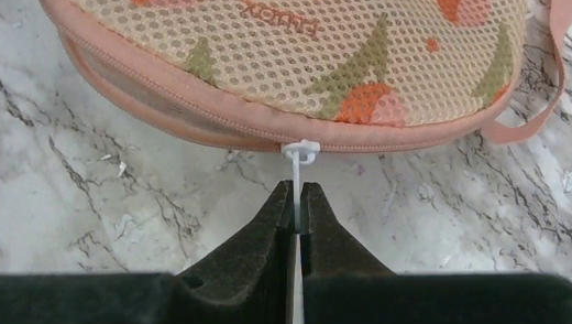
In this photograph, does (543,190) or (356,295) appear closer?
(356,295)

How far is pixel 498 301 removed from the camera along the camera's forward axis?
0.032 m

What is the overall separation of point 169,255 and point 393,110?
133 millimetres

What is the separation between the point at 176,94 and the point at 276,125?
0.027 metres

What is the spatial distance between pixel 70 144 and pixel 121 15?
0.416 feet

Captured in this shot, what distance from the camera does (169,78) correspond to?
0.126m

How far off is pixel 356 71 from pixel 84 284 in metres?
0.113

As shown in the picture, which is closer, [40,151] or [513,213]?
[513,213]

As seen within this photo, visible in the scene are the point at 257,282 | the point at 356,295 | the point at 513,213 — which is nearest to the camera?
the point at 356,295

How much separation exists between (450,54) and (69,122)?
0.180m

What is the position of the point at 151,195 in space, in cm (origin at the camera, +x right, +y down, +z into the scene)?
(-6.2, 1.5, 22.8)

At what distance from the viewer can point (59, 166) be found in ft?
0.765

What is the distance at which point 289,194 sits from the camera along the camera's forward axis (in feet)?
0.422

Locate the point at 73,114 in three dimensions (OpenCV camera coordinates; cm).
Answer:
(-10.3, -2.4, 23.7)

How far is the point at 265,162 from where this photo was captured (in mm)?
226

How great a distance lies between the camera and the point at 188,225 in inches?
8.84

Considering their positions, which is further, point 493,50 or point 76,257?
point 76,257

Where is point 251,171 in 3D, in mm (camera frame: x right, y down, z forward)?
(-16, 4, 226)

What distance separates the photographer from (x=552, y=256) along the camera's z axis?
210 mm

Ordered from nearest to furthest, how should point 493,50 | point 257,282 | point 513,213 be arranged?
1. point 257,282
2. point 493,50
3. point 513,213

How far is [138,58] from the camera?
12.5cm

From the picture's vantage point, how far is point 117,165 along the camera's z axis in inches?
9.10

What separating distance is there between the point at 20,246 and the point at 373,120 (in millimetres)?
182
